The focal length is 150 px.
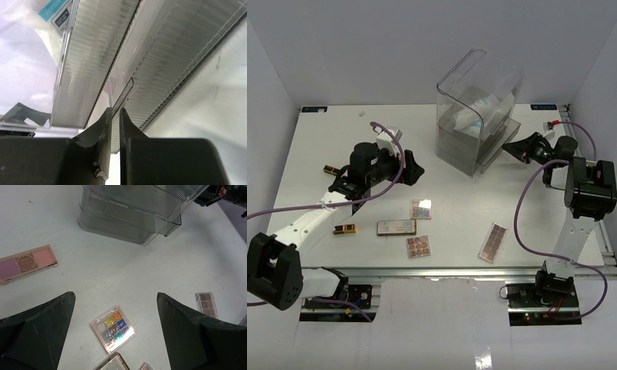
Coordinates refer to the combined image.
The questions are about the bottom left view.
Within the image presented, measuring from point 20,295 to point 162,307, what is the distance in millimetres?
265

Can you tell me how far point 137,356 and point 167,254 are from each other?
26.6 cm

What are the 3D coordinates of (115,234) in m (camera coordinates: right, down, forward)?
(-0.013, -0.107, 0.360)

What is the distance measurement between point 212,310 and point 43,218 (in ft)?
1.574

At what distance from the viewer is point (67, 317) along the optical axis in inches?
5.26

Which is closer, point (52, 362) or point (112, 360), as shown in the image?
point (52, 362)

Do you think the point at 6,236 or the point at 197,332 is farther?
the point at 6,236

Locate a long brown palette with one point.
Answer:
(206, 305)

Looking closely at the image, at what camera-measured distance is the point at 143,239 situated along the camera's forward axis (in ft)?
1.237

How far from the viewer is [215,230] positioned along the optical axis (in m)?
0.516

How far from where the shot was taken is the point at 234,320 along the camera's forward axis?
1.410 feet

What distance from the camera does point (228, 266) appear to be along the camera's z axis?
0.485 meters

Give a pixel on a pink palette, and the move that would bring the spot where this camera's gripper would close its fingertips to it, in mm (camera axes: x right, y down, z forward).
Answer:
[27, 262], offset (-176, -49, 142)

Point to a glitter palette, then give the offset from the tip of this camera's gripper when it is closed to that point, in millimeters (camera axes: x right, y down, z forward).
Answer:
(112,329), offset (-11, 88, 161)

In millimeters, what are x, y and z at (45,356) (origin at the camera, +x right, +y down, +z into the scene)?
(-48, 50, 96)

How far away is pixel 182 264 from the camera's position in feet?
1.397

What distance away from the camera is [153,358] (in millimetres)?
324

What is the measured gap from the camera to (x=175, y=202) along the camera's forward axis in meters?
0.258

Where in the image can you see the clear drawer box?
[131, 216]

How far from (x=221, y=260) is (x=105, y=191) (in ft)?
1.413

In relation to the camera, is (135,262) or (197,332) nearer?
(197,332)
